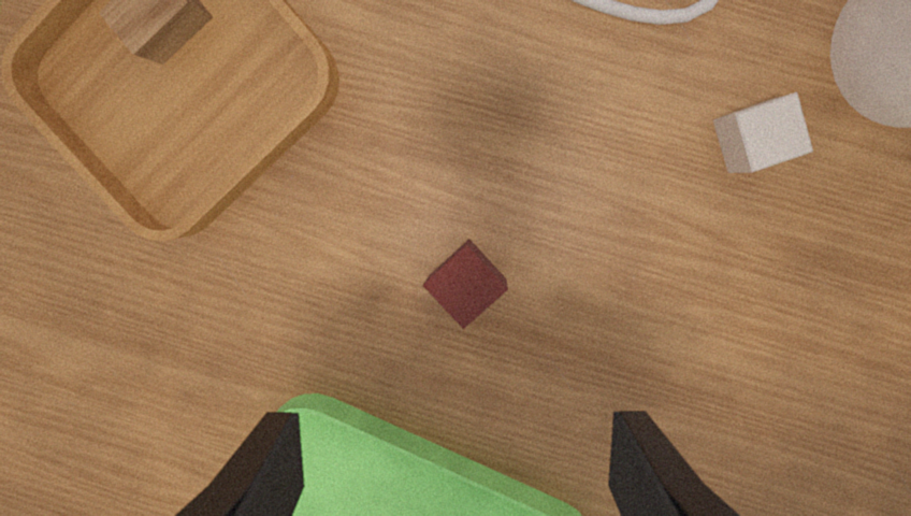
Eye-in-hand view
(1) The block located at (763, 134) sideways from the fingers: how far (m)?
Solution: About 0.153 metres right, I think.
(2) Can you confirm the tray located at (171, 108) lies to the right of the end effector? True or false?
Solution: False.
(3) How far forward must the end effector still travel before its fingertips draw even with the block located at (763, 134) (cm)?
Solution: 16.4 centimetres more.
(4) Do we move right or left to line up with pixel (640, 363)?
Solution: Right, judging by the image.
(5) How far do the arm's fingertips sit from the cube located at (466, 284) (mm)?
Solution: I estimate 165 millimetres.
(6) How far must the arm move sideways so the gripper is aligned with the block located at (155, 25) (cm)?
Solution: For the block located at (155, 25): 15.6 centimetres left.
